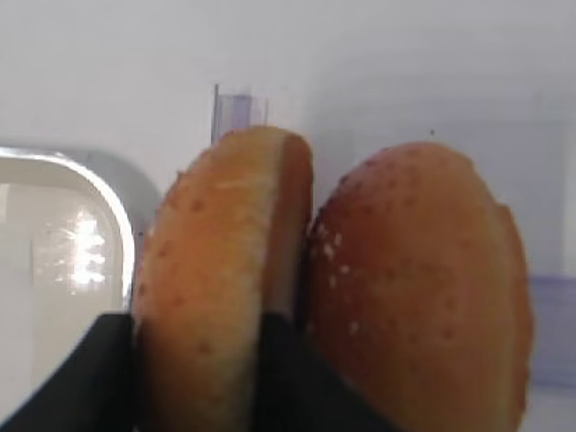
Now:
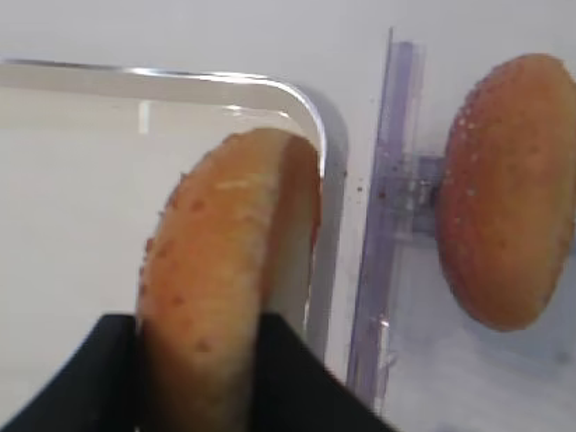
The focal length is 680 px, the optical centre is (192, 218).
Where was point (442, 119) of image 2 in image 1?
hidden
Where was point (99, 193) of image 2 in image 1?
out of view
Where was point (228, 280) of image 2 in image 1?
moved
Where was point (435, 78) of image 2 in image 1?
hidden
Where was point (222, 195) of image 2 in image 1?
moved
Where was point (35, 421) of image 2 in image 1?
on the gripper
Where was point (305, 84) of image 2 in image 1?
[104, 151]
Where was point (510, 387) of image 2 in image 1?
out of view
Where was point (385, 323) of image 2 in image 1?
out of view
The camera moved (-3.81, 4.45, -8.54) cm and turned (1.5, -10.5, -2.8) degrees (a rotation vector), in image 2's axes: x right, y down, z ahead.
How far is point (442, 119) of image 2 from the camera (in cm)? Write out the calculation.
Match in image 1: hidden, so can't triangulate
Estimated depth ≈ 29.2 cm
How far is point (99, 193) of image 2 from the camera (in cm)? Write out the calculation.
Match in image 1: out of view, so can't triangulate
Estimated depth ≈ 33.6 cm
